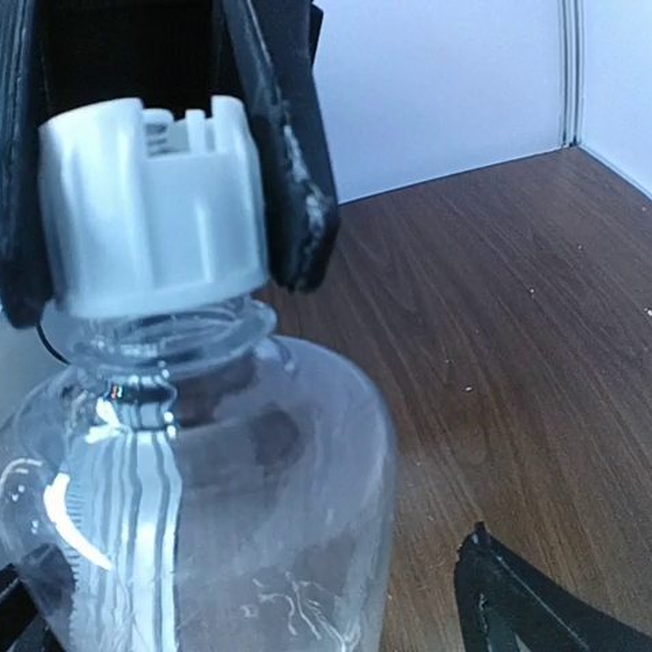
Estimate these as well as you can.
Would cropping away the left half of this picture keep the bottle at pixel 192,492 in view? no
Which is nearer to bumping into the bottom border of the picture: the bottle at pixel 192,492 or the white cap at pixel 152,197? the bottle
